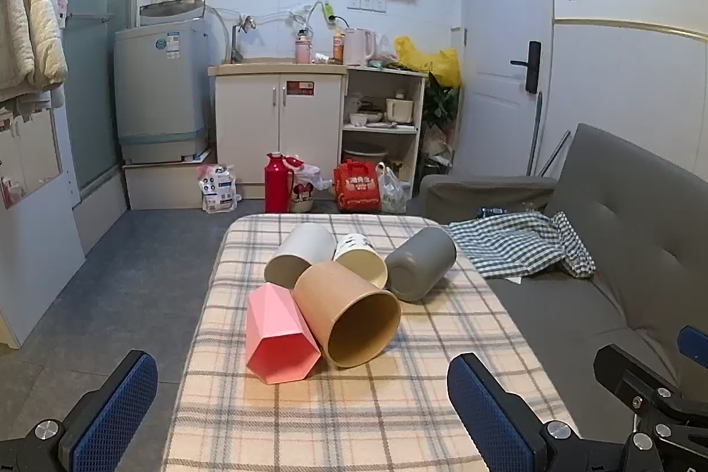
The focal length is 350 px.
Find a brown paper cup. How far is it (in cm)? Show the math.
Location: (364, 323)
Edge pixels: (294, 289), (387, 343)
Apparent size = √((387 − 294)² + (343 − 289)²) = 108 px
Actual size ≈ 11.6 cm
Distance from the camera = focal length × actual size ÷ apparent size = 350 × 11.6 ÷ 108 = 37.6 cm
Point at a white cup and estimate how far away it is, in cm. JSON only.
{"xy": [354, 253], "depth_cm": 42.2}
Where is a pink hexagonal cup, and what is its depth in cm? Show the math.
Location: (280, 347)
Edge pixels: (246, 350), (304, 321)
Apparent size = √((304 − 246)² + (350 − 321)²) = 65 px
Actual size ≈ 6.0 cm
Distance from the camera = focal length × actual size ÷ apparent size = 350 × 6.0 ÷ 65 = 32.3 cm
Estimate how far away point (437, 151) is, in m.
2.22
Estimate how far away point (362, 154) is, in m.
2.01
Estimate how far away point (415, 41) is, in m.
1.98
